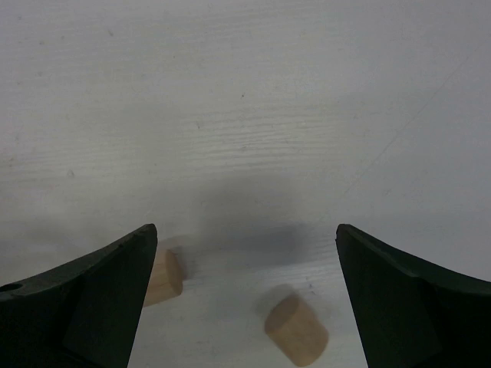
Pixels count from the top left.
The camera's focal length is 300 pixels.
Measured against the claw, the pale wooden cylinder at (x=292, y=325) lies right.
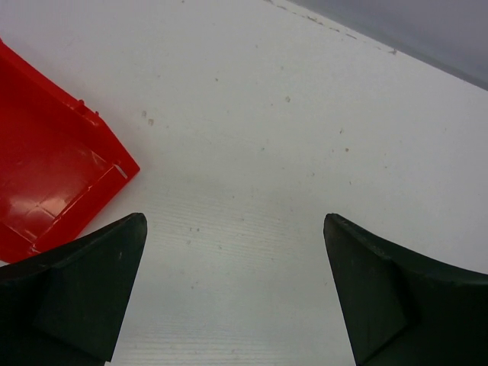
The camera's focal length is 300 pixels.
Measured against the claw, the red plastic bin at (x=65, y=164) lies left.
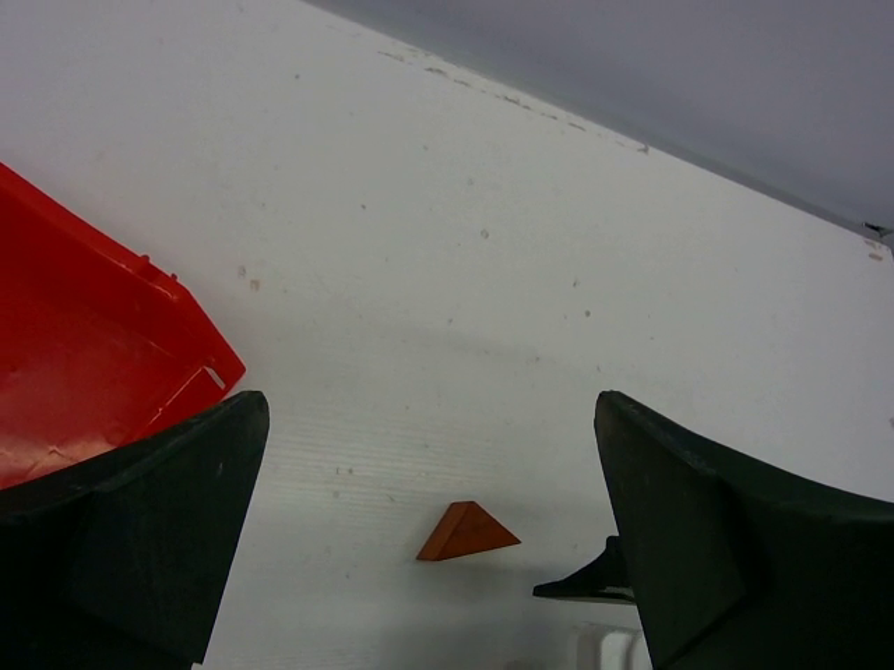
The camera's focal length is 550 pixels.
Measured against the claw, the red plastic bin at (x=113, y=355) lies left.
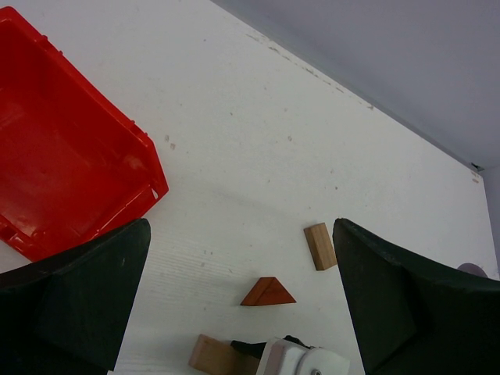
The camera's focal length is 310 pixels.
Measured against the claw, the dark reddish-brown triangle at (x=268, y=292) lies right.
